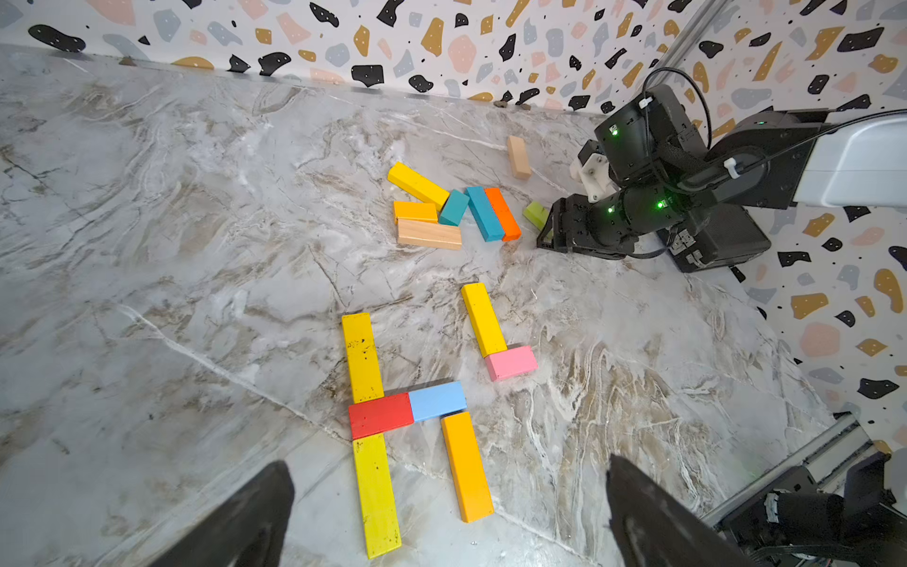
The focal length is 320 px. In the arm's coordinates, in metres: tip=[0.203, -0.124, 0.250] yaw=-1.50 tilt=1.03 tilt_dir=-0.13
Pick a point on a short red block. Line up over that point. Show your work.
Short red block: pixel (376, 416)
Spot straight below the gripper: (368, 486)
Gap right in the picture: about 0.000 m
Gap up in the picture: about 0.055 m
Picture right, in the arm's axes = (cos(yaw), sin(yaw)) = (cos(-1.50), sin(-1.50)) = (0.071, -0.997)
Picture up, in the arm's axes = (-sin(yaw), cos(yaw)) = (0.997, 0.071)
Move = gap right * picture right + gap up * picture up = 0.000 * (0.071, -0.997) + 0.055 * (0.997, 0.071) = (0.055, 0.004) m
New position = tip + move = (0.203, -0.124) + (0.055, 0.004) = (0.258, -0.120) m
Distance to move = sqrt(0.055^2 + 0.004^2) = 0.055 m
Already lined up (within 0.02 m)? 0.055 >= 0.02, so no
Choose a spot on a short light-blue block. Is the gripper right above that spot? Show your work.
Short light-blue block: pixel (439, 400)
Spot straight below the gripper: (368, 486)
Gap right in the picture: about 0.064 m
Gap up in the picture: about 0.074 m
Picture right, in the arm's axes = (cos(yaw), sin(yaw)) = (cos(-1.50), sin(-1.50)) = (0.071, -0.997)
Picture up, in the arm's axes = (-sin(yaw), cos(yaw)) = (0.997, 0.071)
Move = gap right * picture right + gap up * picture up = 0.064 * (0.071, -0.997) + 0.074 * (0.997, 0.071) = (0.078, -0.059) m
New position = tip + move = (0.203, -0.124) + (0.078, -0.059) = (0.281, -0.183) m
Distance to move = sqrt(0.078^2 + (-0.059)^2) = 0.098 m
Lined up (within 0.02 m)? 0.098 >= 0.02, so no
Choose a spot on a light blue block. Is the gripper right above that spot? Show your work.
Light blue block: pixel (458, 201)
Spot straight below the gripper: (368, 486)
Gap right in the picture: about 0.090 m
Gap up in the picture: about 0.345 m
Picture right, in the arm's axes = (cos(yaw), sin(yaw)) = (cos(-1.50), sin(-1.50)) = (0.071, -0.997)
Picture up, in the arm's axes = (-sin(yaw), cos(yaw)) = (0.997, 0.071)
Move = gap right * picture right + gap up * picture up = 0.090 * (0.071, -0.997) + 0.345 * (0.997, 0.071) = (0.350, -0.065) m
New position = tip + move = (0.203, -0.124) + (0.350, -0.065) = (0.553, -0.189) m
Distance to move = sqrt(0.350^2 + (-0.065)^2) = 0.356 m
Lined up (within 0.02 m)? 0.356 >= 0.02, so no
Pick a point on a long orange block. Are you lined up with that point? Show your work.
Long orange block: pixel (511, 229)
Spot straight below the gripper: (368, 486)
Gap right in the picture: about 0.176 m
Gap up in the picture: about 0.317 m
Picture right, in the arm's axes = (cos(yaw), sin(yaw)) = (cos(-1.50), sin(-1.50)) = (0.071, -0.997)
Picture up, in the arm's axes = (-sin(yaw), cos(yaw)) = (0.997, 0.071)
Move = gap right * picture right + gap up * picture up = 0.176 * (0.071, -0.997) + 0.317 * (0.997, 0.071) = (0.329, -0.153) m
New position = tip + move = (0.203, -0.124) + (0.329, -0.153) = (0.532, -0.277) m
Distance to move = sqrt(0.329^2 + (-0.153)^2) = 0.363 m
Lined up (within 0.02 m)? 0.363 >= 0.02, so no
